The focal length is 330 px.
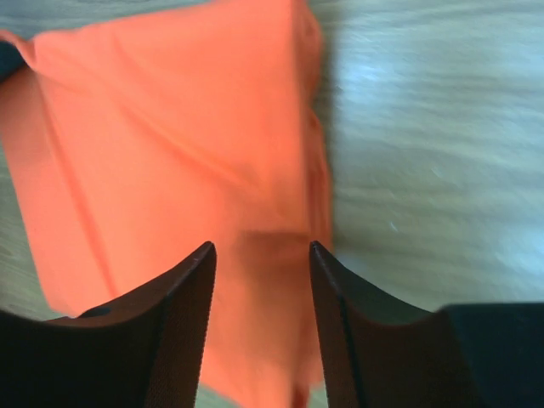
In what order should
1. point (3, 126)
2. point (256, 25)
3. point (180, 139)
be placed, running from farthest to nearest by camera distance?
point (3, 126) > point (180, 139) > point (256, 25)

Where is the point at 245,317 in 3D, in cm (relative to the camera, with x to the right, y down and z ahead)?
(-1.5, 5.6, 16.8)

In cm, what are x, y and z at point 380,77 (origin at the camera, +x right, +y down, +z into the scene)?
(4.3, -5.2, 13.5)

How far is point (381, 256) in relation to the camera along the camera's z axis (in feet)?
0.511

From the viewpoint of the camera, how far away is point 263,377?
171mm

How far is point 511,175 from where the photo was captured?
0.124 m

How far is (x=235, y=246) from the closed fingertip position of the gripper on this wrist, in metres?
0.020

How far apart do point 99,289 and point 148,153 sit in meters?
0.111

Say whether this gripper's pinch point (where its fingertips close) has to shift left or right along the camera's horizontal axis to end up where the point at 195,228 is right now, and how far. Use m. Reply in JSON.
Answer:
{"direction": "left", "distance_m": 0.035}

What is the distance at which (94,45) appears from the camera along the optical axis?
0.557 ft

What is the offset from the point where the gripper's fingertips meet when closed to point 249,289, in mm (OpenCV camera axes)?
(-6, 22, 15)

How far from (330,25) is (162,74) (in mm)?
82

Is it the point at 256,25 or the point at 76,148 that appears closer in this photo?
the point at 256,25

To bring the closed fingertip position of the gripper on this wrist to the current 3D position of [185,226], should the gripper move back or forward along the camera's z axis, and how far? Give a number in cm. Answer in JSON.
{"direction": "forward", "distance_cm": 2.8}

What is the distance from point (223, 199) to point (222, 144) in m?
0.027

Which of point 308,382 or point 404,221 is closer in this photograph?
point 404,221

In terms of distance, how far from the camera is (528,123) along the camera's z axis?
0.118 metres

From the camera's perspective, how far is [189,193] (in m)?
0.172

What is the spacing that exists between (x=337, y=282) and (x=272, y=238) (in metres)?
0.063

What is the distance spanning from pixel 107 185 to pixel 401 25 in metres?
0.176

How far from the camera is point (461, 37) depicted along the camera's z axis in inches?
4.72

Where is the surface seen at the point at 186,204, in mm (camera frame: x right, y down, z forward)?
(-46, -1, 174)

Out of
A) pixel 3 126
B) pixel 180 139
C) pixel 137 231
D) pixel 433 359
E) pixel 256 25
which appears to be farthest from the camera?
pixel 3 126

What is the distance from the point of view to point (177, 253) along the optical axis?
0.184m

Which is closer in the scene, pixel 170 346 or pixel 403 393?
pixel 403 393

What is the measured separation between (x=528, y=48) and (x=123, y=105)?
177 mm

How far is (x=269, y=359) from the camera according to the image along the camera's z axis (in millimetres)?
168
